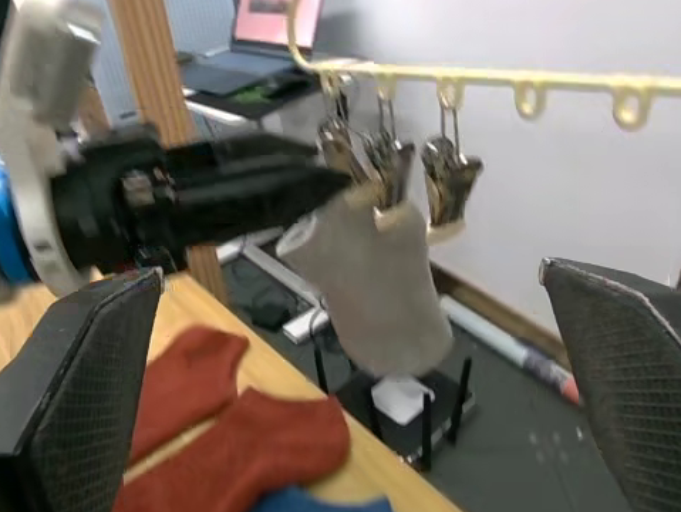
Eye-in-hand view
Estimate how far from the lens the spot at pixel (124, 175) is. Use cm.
20.6 cm.

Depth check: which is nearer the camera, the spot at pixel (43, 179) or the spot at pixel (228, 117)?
The spot at pixel (43, 179).

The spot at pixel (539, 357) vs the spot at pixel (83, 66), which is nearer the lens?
The spot at pixel (83, 66).

